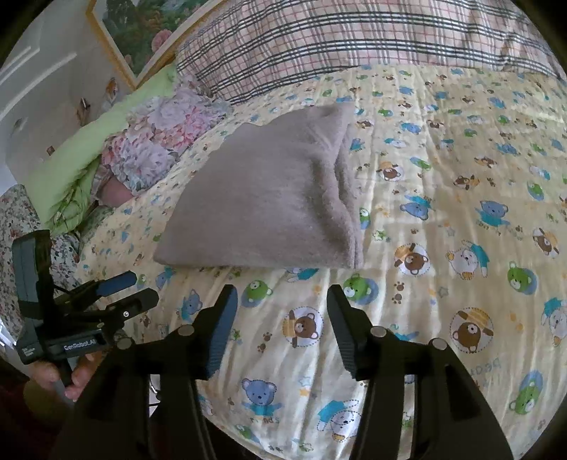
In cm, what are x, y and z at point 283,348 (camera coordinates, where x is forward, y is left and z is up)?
(14.3, -0.2, -8.3)

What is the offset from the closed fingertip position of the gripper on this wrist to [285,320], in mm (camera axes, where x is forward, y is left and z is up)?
(28, -2, -30)

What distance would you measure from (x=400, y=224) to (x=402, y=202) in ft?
0.093

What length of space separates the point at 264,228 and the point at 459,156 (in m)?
0.251

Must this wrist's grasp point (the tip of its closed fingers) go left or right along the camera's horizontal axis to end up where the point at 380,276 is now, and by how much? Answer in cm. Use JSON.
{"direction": "right", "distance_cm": 7.5}

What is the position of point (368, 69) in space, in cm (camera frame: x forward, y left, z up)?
(37.4, -20.7, 38.6)

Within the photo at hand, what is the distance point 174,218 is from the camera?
0.247 m

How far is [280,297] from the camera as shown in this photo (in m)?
0.172

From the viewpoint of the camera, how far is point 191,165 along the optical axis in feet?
1.676

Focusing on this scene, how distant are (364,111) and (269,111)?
0.800ft

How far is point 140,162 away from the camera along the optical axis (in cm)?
54.6

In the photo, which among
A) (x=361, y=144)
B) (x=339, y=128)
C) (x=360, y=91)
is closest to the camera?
(x=339, y=128)

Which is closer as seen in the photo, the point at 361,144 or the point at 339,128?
the point at 339,128

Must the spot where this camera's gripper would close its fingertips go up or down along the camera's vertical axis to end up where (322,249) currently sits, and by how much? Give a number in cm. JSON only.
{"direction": "up", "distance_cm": 2.4}

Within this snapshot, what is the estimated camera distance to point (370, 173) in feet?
0.757

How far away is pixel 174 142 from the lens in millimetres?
580

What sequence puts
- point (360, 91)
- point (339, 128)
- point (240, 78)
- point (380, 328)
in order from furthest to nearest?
1. point (240, 78)
2. point (360, 91)
3. point (339, 128)
4. point (380, 328)

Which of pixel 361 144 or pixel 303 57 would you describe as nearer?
pixel 361 144

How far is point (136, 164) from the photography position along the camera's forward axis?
544 mm

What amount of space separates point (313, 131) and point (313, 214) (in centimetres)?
10.6

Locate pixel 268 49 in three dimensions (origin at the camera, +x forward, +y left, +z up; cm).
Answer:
(44.6, 3.4, 51.0)

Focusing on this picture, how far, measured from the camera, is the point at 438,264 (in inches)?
5.21

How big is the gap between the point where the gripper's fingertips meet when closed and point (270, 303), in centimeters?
4.9

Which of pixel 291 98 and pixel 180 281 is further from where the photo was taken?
pixel 291 98

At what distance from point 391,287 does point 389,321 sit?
26mm

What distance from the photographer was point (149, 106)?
533 mm

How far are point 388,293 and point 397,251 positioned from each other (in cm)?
3.8
